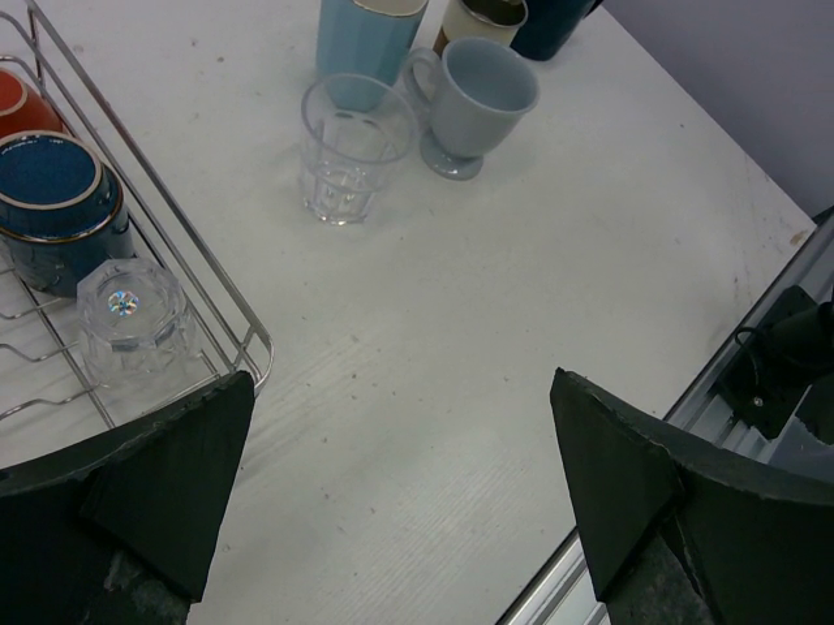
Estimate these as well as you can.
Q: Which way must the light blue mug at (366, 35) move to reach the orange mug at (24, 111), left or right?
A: left
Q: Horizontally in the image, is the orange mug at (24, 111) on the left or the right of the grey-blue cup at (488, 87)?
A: left
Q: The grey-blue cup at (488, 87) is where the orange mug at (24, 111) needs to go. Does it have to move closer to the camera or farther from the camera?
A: farther
